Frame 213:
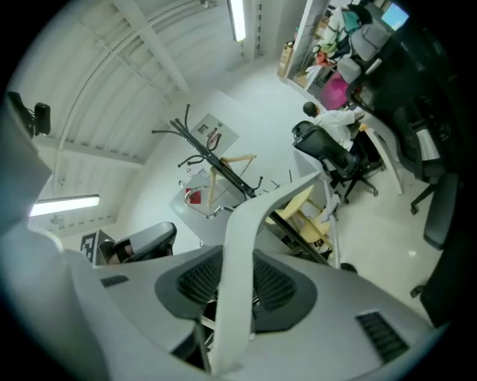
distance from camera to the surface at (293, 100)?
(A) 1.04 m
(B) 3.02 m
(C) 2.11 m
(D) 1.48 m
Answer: (D) 1.48 m
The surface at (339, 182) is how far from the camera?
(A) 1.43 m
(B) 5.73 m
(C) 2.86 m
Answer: (A) 1.43 m
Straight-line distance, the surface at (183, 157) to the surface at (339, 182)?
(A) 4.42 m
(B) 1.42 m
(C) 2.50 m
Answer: (C) 2.50 m
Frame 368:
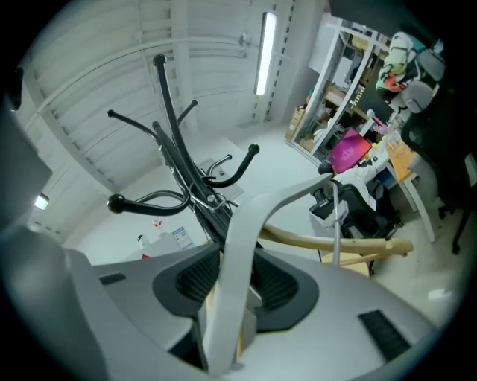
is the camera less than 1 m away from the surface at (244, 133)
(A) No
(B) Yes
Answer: (A) No
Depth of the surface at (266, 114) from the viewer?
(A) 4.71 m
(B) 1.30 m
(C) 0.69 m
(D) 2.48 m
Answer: (D) 2.48 m
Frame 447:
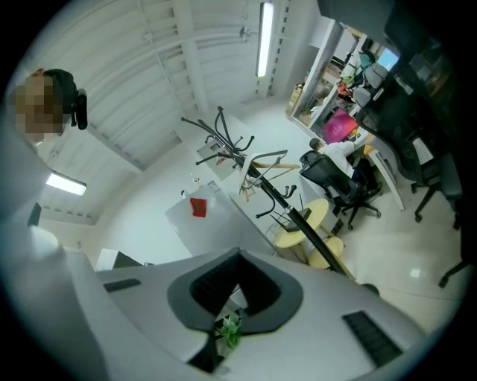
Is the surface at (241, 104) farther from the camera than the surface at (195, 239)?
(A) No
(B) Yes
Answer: (B) Yes
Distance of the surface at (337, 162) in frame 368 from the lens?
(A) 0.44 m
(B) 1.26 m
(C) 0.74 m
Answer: (B) 1.26 m
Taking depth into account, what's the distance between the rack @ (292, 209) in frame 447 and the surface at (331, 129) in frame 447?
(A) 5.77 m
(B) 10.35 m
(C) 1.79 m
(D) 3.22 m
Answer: (C) 1.79 m
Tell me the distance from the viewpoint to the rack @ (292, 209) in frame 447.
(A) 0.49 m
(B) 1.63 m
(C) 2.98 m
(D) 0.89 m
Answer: (A) 0.49 m
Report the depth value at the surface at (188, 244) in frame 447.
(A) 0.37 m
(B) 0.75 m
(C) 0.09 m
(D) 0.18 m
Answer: (B) 0.75 m
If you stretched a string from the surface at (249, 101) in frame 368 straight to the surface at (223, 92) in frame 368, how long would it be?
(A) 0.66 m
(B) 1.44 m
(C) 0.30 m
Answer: (A) 0.66 m
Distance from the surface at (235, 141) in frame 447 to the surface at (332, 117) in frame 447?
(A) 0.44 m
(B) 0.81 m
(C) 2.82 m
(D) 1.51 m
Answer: (D) 1.51 m
